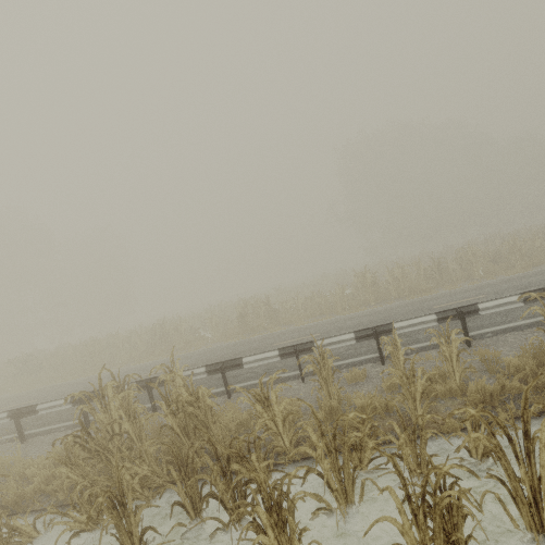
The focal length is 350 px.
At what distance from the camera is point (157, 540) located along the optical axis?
512cm

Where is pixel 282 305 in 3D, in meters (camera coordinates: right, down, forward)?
(0.57, 2.02, 20.52)

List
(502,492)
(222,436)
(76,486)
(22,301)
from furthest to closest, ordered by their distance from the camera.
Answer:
(22,301)
(222,436)
(76,486)
(502,492)

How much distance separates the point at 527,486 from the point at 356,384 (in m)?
4.54

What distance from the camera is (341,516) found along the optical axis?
430cm

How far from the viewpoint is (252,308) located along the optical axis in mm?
20022

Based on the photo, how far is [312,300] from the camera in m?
20.0

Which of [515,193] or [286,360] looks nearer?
[286,360]

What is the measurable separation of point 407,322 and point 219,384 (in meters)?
5.37

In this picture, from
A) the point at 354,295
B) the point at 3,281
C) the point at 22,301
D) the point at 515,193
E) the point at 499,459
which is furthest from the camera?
the point at 515,193

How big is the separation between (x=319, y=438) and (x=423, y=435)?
5.47 feet

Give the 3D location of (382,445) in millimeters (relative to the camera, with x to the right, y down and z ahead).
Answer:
(1759, 2794, 5449)

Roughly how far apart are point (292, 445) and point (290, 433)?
22 cm

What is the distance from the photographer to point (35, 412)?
960 centimetres

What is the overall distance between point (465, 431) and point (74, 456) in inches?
246

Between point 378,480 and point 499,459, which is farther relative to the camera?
point 378,480

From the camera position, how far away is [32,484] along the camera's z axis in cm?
663

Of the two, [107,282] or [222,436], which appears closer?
[222,436]

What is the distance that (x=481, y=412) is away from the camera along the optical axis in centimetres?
347
